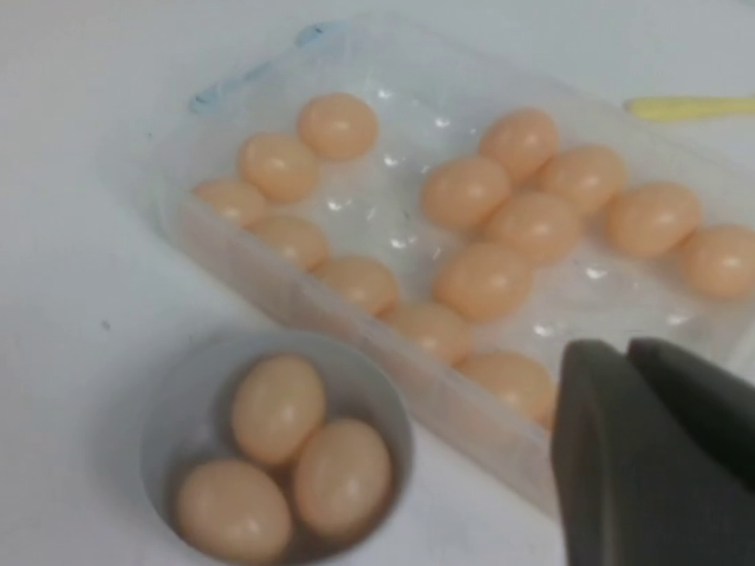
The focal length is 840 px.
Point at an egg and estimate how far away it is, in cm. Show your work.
Pixel: (233, 513)
Edges: (176, 512), (289, 512)
Size in the image = 289 - 176 = 113 px
True size ≈ 4.8 cm
Depth = focal length × true size / size in the image = 840 × 4.8 / 113 = 35.7 cm
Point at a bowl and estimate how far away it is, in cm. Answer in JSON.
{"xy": [187, 434], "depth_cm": 39.8}
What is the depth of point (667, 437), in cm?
8.6
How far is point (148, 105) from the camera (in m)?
0.621
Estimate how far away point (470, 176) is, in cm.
50.4
